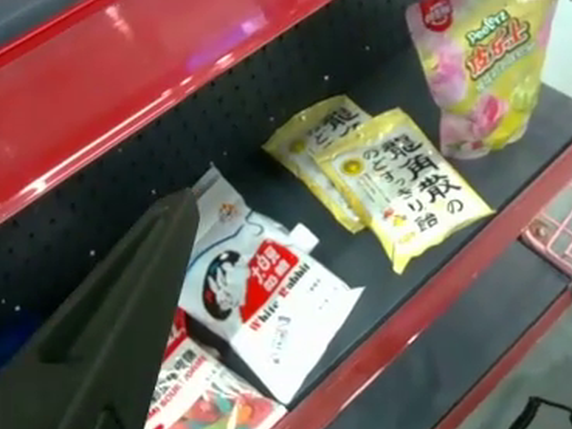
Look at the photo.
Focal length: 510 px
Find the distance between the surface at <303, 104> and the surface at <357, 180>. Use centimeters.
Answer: 15.5 centimetres
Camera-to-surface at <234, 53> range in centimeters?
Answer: 18.6 centimetres
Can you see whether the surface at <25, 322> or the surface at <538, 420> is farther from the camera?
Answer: the surface at <538, 420>
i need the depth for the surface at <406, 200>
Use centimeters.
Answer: 56.2 centimetres
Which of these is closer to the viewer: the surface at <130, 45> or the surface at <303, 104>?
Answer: the surface at <130, 45>
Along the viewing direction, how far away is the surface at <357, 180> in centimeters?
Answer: 59.1 centimetres
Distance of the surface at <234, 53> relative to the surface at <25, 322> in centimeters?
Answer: 52.7 centimetres
